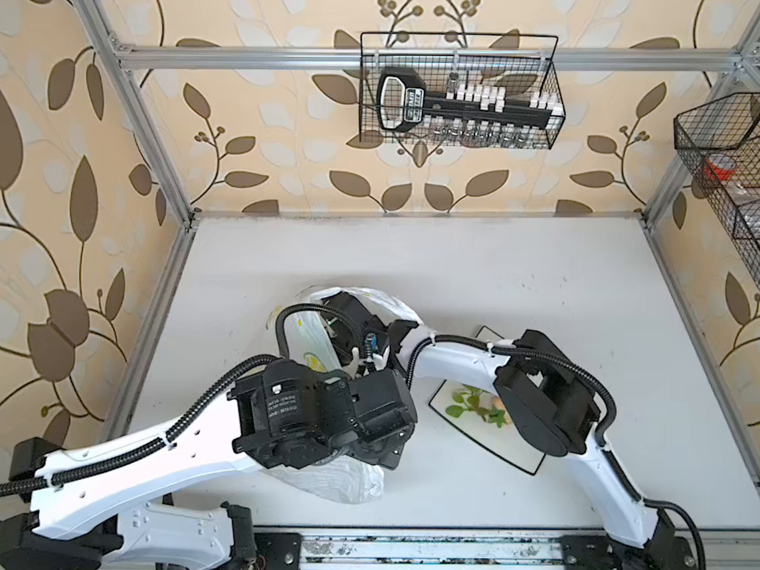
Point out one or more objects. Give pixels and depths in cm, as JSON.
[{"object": "black handled tool in basket", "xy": [404, 102], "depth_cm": 85.9}]
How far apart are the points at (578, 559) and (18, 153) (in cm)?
104.8
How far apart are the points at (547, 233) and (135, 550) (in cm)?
102.1
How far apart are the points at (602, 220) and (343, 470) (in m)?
0.884
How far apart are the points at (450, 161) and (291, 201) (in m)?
0.409
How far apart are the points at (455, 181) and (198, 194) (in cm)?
64.4
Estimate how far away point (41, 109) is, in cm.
77.7
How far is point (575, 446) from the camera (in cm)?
56.3
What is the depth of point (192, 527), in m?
0.585
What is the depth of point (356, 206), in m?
1.255
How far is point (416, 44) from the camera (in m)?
0.931
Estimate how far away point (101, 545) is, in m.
0.459
